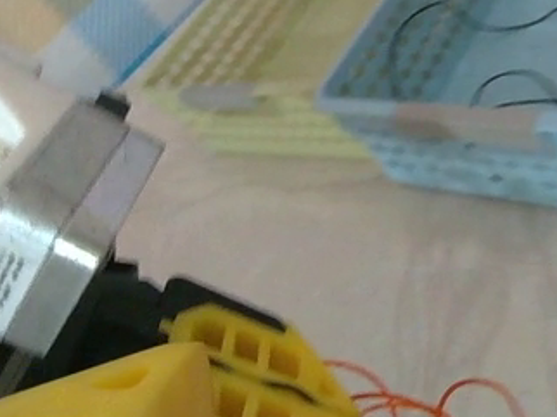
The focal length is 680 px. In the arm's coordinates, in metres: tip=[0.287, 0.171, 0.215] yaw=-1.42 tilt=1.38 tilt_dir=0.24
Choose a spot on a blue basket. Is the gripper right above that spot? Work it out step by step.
Blue basket: at (518, 70)
Spot straight below the gripper: below the picture
Error right in the picture ≈ 0.008 m
Error up in the picture ≈ 0.312 m
Picture right, in the arm's axes = (cos(yaw), sin(yaw)) = (cos(-1.42), sin(-1.42)) = (0.150, -0.989)
Picture up, in the arm's axes = (-sin(yaw), cos(yaw)) = (0.989, 0.150)
Move = error right × picture right + error up × picture up = 0.008 × (0.150, -0.989) + 0.312 × (0.989, 0.150) = (0.310, 0.039) m
New position = tip + move = (0.287, 0.171) + (0.310, 0.039) = (0.597, 0.210) m
Length of the move = √(0.310² + 0.039²) = 0.312 m
Lined up (within 0.02 m)? 0.312 ≥ 0.02, so no
